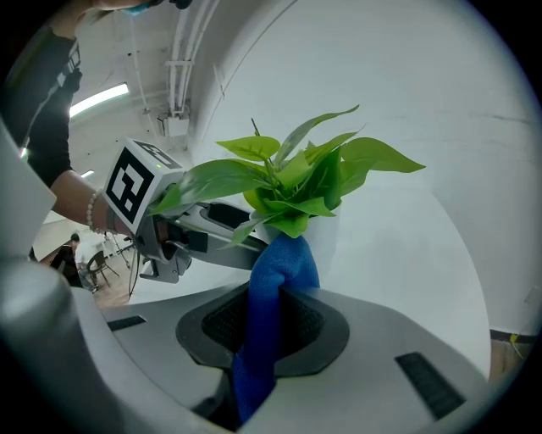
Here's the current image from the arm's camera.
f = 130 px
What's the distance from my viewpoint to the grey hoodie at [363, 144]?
I'd need a view that shows the grey hoodie, and this one doesn't.
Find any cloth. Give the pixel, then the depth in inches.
[273, 276], 3.3 in
